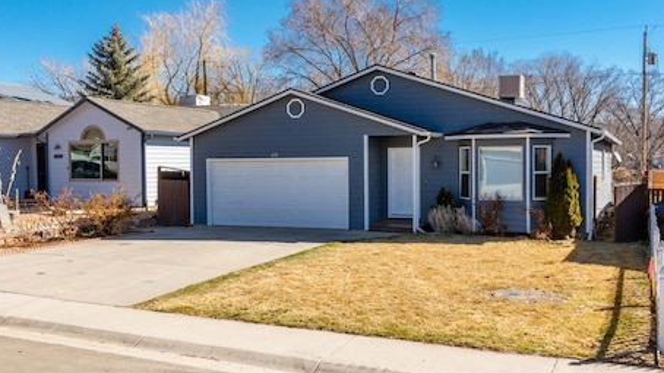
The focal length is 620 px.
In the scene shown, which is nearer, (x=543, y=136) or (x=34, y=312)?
(x=34, y=312)

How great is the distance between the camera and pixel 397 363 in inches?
242

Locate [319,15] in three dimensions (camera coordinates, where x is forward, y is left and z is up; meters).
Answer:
(41.03, 0.79, 11.23)

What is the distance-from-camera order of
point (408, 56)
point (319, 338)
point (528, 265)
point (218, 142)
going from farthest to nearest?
point (408, 56) > point (218, 142) > point (528, 265) > point (319, 338)

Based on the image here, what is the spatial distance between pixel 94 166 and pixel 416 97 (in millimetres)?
13073

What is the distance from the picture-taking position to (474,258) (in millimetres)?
12345

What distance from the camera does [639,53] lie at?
32355 millimetres

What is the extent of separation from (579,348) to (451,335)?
4.47 feet

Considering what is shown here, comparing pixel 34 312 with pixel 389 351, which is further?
pixel 34 312

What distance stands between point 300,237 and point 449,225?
3.88 meters

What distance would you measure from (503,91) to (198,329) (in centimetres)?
1362

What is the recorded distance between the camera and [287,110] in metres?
17.5

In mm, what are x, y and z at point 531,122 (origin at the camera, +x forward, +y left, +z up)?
(15841, -5134, 1654)

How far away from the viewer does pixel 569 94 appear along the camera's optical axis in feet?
159

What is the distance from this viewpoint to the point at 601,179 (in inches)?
733

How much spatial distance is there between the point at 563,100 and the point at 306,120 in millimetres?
36979

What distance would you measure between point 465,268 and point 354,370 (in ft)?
18.3

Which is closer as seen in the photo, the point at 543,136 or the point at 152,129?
the point at 543,136

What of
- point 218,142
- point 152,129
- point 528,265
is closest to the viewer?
point 528,265

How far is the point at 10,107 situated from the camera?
27414mm

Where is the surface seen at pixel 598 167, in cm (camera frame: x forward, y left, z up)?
(1777, -773, 55)

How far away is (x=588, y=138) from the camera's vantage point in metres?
15.2

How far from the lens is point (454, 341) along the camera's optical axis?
6.74 metres
